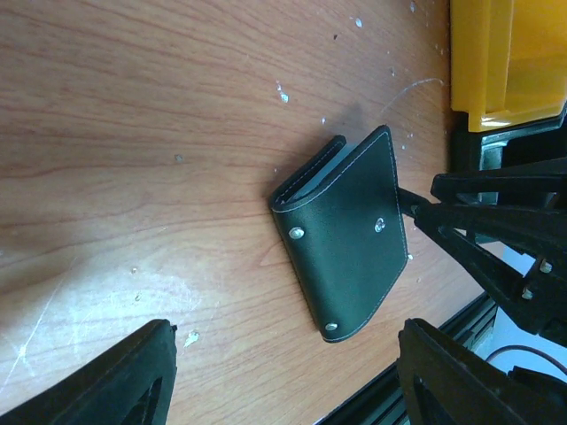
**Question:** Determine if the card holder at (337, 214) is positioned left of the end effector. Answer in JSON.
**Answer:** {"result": false}

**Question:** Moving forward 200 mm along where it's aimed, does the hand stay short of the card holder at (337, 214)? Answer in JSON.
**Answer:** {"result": false}

